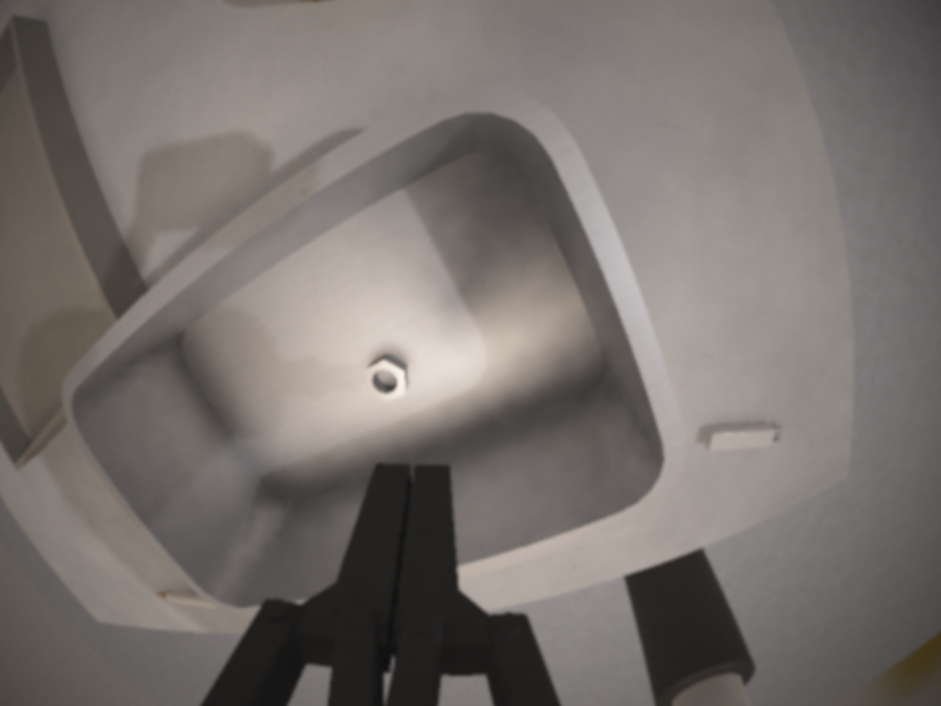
Q: Should you shift left or right to be lined up with the nut at (383, 387)?
A: Left.
Q: I need the distance from the fingertips to the tray at (22, 242). Report lengths in cm.
A: Roughly 29.0 centimeters.
Q: What lateral offset separates the plug at (742, 436) from the gripper's fingertips (cm)?
A: 14.7 centimeters right.
Q: would 3 centimeters of forward travel leave the gripper short of the nut at (383, 387)
Answer yes or no.
A: Yes.
